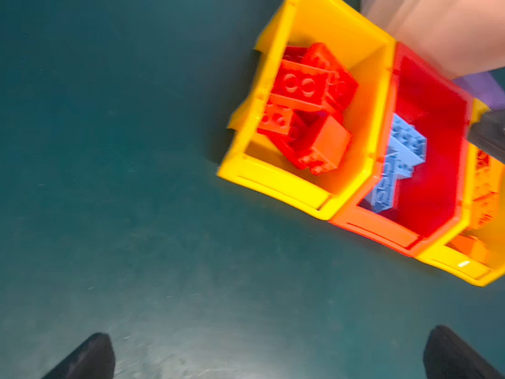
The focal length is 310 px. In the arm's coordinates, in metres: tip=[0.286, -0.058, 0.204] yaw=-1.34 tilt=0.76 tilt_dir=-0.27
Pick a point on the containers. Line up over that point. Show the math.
Containers: pixel (307, 188)
Where the gripper would land: (169, 265)
Error right in the picture ≈ 0.114 m
Error up in the picture ≈ 0.063 m
Picture right, in the arm's axes = (cos(yaw), sin(yaw)) = (cos(-1.34), sin(-1.34)) = (0.229, -0.973)
Picture up, in the arm's axes = (-sin(yaw), cos(yaw)) = (0.973, 0.229)
Move = error right × picture right + error up × picture up = 0.114 × (0.229, -0.973) + 0.063 × (0.973, 0.229) = (0.087, -0.096) m
Goal = tip + move = (0.286, -0.058) + (0.087, -0.096) = (0.373, -0.154) m
Length of the move = √(0.087² + (-0.096)²) = 0.130 m
Lined up already (within 0.02 m)? 0.130 ≥ 0.02, so no
